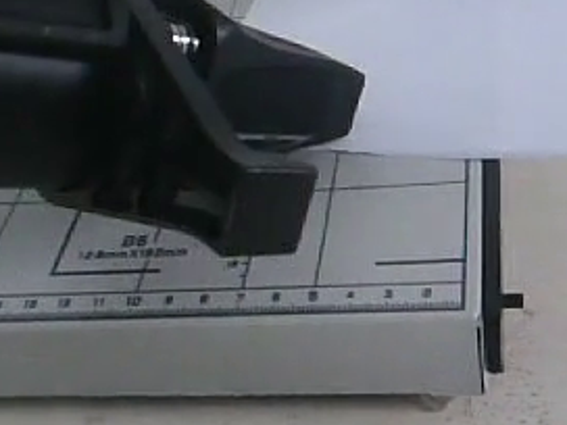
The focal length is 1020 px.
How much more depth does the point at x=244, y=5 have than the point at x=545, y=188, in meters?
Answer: Approximately 0.055 m.
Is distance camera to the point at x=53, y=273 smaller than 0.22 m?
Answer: No
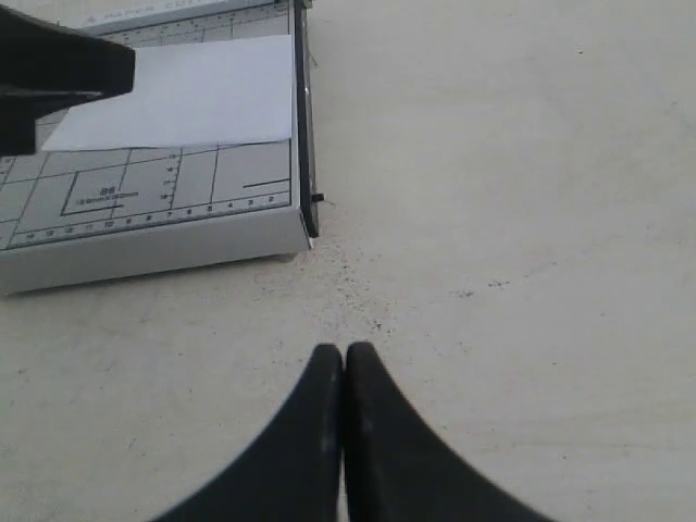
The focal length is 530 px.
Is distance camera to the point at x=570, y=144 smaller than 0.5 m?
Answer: Yes
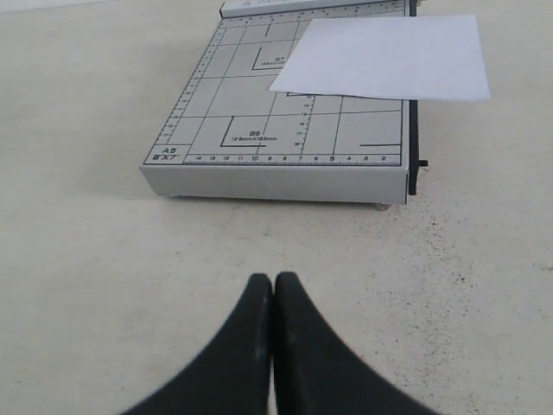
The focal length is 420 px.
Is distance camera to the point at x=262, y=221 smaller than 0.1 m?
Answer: No
